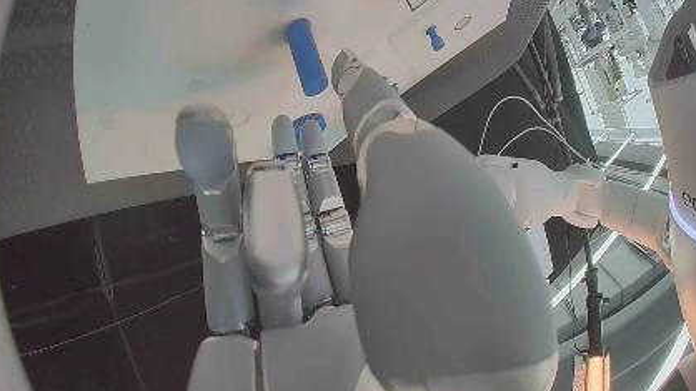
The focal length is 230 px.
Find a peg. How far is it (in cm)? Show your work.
Location: (303, 55)
Opposite edges: (294, 20), (317, 93)
Size in pixels = √((317 - 294)² + (93 - 20)²) = 77 px
True size ≈ 4.5 cm
Depth = focal length × true size / size in pixels = 230 × 4.5 / 77 = 13.4 cm
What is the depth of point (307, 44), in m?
0.13
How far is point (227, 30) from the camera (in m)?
0.10
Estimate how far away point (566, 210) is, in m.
0.39
